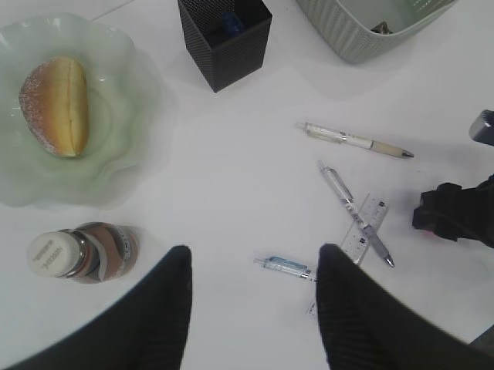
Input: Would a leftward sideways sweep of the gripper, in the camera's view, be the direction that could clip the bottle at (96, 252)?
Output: yes
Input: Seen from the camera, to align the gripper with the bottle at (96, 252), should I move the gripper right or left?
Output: left
